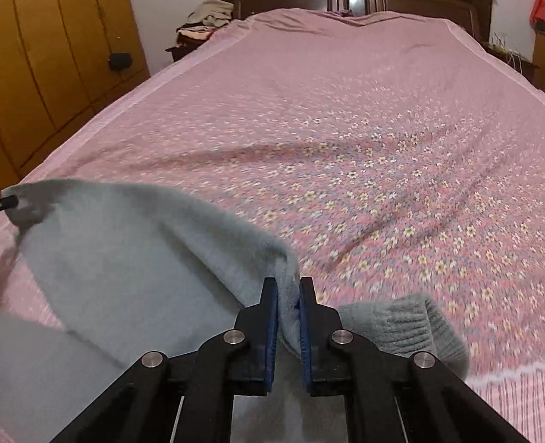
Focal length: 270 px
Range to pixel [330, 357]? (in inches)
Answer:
about 2.7 inches
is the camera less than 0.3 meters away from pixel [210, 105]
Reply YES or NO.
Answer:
NO
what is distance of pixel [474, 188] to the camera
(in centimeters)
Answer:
about 22.8 centimeters
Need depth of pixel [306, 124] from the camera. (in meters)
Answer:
about 0.354 meters
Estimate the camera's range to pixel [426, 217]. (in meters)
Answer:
about 0.222 meters
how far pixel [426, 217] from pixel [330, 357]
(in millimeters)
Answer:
about 205 millimeters
